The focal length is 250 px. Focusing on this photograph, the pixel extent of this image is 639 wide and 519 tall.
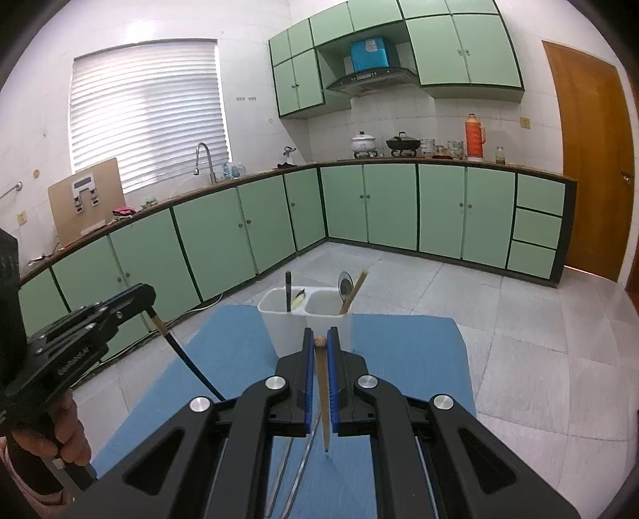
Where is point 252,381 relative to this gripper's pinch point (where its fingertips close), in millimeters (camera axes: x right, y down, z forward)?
(-123, 161, 270)

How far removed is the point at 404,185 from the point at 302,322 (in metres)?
1.654

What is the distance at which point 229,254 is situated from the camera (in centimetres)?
164.7

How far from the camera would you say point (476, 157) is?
1291 mm

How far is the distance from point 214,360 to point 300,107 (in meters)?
2.422

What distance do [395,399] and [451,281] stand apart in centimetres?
169.2

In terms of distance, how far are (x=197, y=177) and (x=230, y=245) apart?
0.771m

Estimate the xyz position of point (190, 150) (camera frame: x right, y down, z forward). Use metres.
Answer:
(-1.096, -1.028, 1.683)

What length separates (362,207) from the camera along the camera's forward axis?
6.734 feet

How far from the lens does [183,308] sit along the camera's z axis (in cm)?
145.9

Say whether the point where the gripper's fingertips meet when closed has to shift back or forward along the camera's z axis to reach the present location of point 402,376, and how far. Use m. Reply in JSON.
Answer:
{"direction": "forward", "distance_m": 0.241}

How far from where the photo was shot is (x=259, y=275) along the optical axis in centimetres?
197.7

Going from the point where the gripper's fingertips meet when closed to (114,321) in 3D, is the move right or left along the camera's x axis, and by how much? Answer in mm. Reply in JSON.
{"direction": "left", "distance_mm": 147}

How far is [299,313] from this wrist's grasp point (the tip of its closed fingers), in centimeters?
24.2

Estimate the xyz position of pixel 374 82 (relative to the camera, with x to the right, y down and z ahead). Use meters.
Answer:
(0.465, -1.631, 1.611)

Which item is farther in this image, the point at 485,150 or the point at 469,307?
the point at 485,150

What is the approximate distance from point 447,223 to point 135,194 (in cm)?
237.6

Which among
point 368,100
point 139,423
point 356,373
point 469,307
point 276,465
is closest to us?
point 356,373

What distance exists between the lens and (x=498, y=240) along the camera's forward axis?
4.508 ft

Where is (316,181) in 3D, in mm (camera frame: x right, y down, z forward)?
(-33, -843, 2189)

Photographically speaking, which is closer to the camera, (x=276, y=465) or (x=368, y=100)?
(x=276, y=465)

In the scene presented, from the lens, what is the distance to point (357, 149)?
6.599 ft

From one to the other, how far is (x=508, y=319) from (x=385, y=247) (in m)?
1.238

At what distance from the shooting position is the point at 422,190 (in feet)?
5.319

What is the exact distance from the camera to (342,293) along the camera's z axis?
15.60 inches

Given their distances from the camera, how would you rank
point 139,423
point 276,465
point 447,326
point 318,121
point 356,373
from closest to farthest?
1. point 356,373
2. point 276,465
3. point 139,423
4. point 447,326
5. point 318,121

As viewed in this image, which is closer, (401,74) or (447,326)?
(447,326)
